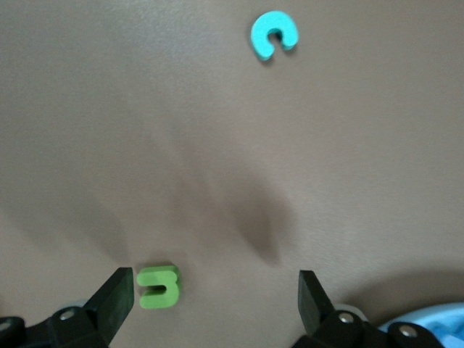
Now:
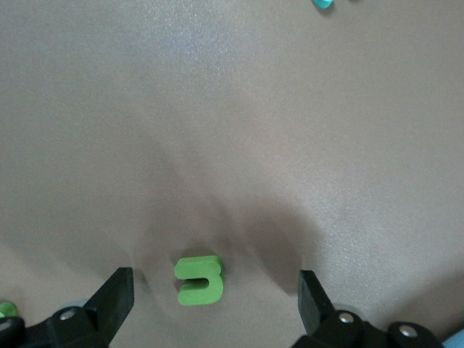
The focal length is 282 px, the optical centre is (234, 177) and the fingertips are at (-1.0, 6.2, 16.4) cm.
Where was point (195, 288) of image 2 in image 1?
[155, 293]
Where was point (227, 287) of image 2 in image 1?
[183, 292]
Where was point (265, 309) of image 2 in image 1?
[217, 312]
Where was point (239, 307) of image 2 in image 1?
[194, 309]
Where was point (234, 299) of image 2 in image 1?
[189, 302]
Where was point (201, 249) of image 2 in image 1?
[161, 258]
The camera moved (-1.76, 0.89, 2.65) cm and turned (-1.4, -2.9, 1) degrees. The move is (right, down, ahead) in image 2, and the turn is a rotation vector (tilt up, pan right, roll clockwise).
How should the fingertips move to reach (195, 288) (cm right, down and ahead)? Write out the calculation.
Match in image 1: (155, 293)
Lens distortion: small
Without the rotation = (155, 293) rotated by (1.4, 2.9, -1) degrees = (173, 285)
Shift in x = 173 - 195 = -22 px
Pixels from centre = 173 - 234 = -61 px
Depth = (focal length · move right - pixels from centre · move ahead) / shift = (282 · (-1.76) - (-61) · 2.65) / (-22) = (-496.32 - (-161.65)) / (-22) = -334.67 / (-22) = 15.2 cm
Right of the camera = (x - centre x) · depth / focal length = (195 - 234) · 15.2 / 282 = -2.1 cm
Down from the camera = (y - centre y) · depth / focal length = (288 - 177) · 15.2 / 282 = 6.0 cm
From the fingertips = (right, down, depth) - fingertips = (-2.1, 6.0, 15.2) - (-1.0, 6.2, 16.4) = (-1.1, -0.2, -1.2) cm
Would the fingertips close on that exact spot? yes
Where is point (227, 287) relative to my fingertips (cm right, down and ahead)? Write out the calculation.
Match in image 1: (183, 292)
Lens distortion: small
Without the rotation = (183, 292) rotated by (1.4, 2.9, -1) degrees = (200, 284)
Shift in x = 200 - 227 = -27 px
Pixels from centre = 200 - 234 = -34 px
Depth = (focal length · move right - pixels from centre · move ahead) / shift = (282 · (-1.76) - (-34) · 2.65) / (-27) = (-496.32 - (-90.1)) / (-27) = -406.22 / (-27) = 15.0 cm
Right of the camera = (x - centre x) · depth / focal length = (227 - 234) · 15.0 / 282 = -0.4 cm
Down from the camera = (y - centre y) · depth / focal length = (287 - 177) · 15.0 / 282 = 5.9 cm
From the fingertips = (right, down, depth) - fingertips = (-0.4, 5.9, 15.0) - (-1.0, 6.2, 16.4) = (0.6, -0.3, -1.4) cm
Would the fingertips close on that exact spot? yes
